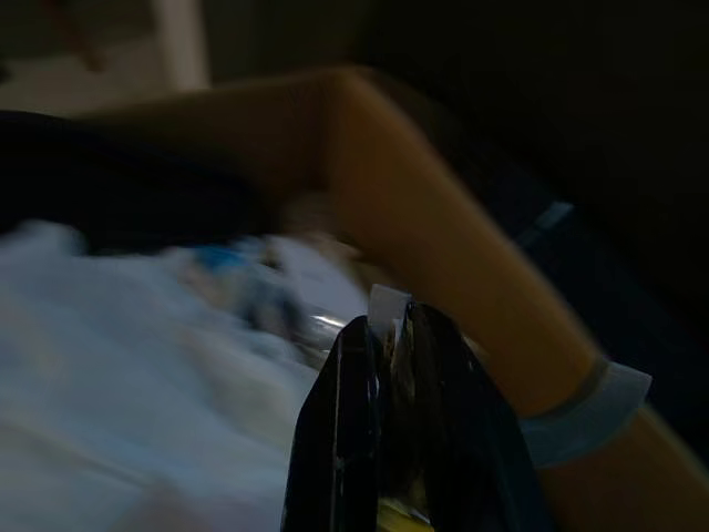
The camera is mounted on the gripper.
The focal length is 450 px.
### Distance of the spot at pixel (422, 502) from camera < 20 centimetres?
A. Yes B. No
A

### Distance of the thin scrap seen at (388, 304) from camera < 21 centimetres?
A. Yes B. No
A

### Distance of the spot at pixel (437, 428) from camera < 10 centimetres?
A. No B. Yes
B

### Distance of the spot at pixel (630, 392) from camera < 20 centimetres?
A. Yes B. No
A

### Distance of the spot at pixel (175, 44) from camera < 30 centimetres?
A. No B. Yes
A

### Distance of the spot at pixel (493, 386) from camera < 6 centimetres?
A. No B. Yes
A

